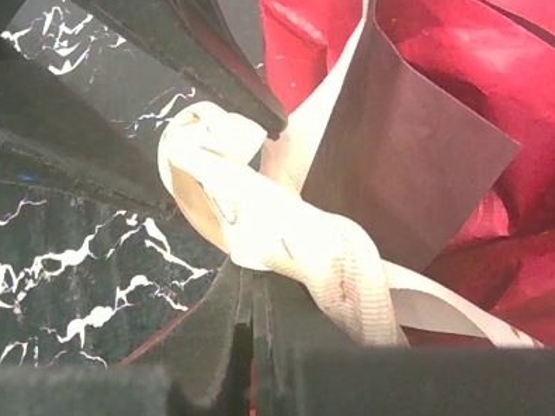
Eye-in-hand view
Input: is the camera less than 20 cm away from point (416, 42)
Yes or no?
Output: Yes.
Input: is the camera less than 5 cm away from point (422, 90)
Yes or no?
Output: No.
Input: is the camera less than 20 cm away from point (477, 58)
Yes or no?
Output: Yes.
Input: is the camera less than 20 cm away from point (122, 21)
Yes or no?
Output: Yes.
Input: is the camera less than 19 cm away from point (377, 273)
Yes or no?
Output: Yes.
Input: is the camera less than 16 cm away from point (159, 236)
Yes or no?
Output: No.
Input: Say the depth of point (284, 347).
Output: The depth is 8.3 cm.
